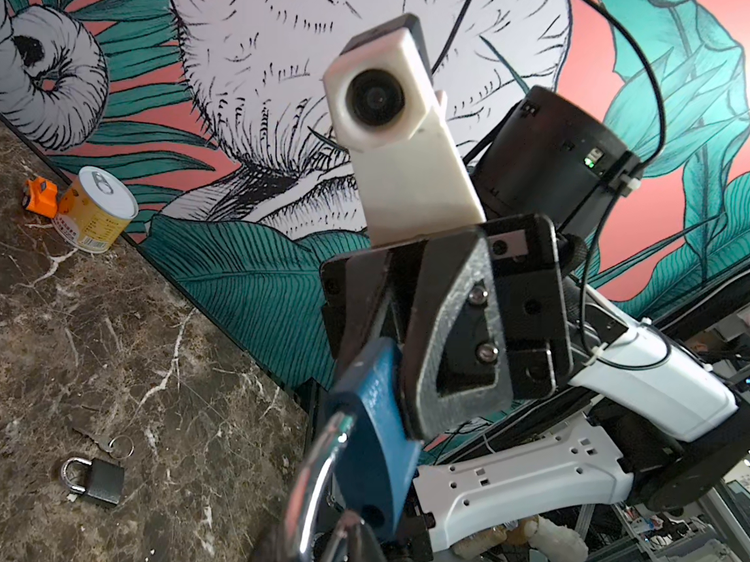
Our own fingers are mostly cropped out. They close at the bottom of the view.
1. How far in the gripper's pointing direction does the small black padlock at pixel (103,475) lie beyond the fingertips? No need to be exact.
8 inches
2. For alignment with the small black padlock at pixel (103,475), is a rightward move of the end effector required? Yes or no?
no
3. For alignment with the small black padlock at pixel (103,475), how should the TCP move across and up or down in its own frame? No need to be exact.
7 inches to the left; 8 inches down
